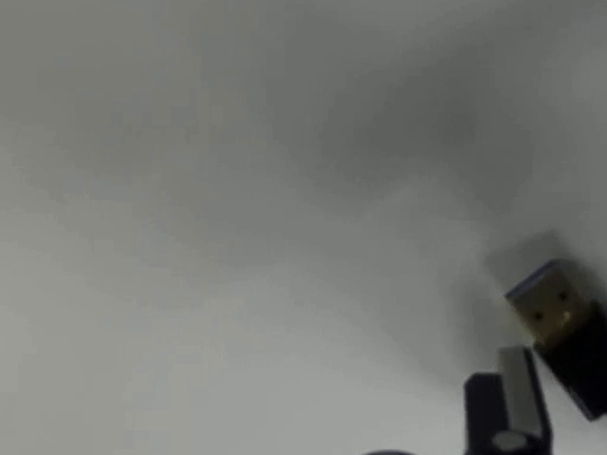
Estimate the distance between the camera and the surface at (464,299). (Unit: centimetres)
15.8 centimeters.
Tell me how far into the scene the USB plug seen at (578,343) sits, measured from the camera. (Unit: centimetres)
14.9 centimeters.
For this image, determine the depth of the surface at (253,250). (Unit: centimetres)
16.3 centimeters.
